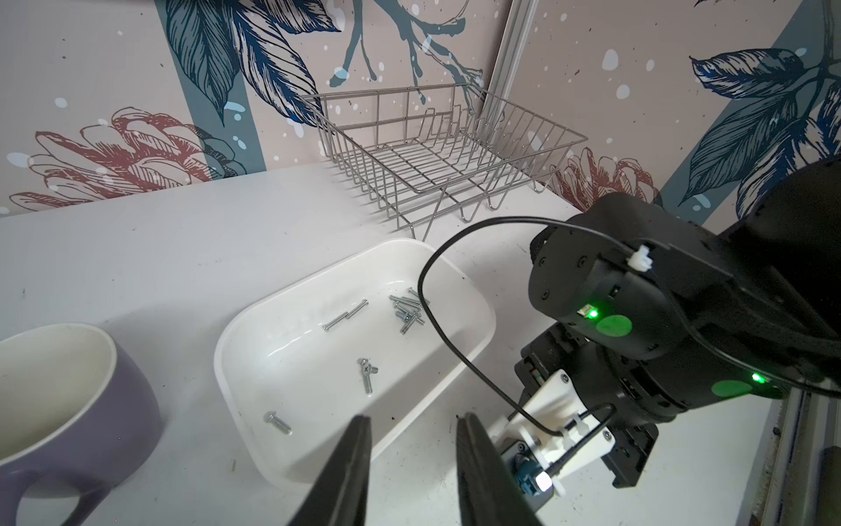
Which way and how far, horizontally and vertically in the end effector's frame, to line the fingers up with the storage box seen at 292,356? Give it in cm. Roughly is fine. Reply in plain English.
In the tool frame, pointing the fingers straight at the storage box seen at 292,356 calls for a shift of 13 centimetres left and 14 centimetres down.
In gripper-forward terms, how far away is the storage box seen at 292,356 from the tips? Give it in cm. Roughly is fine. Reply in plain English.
The gripper's remaining advance to be level with the storage box seen at 292,356 is 17 centimetres.
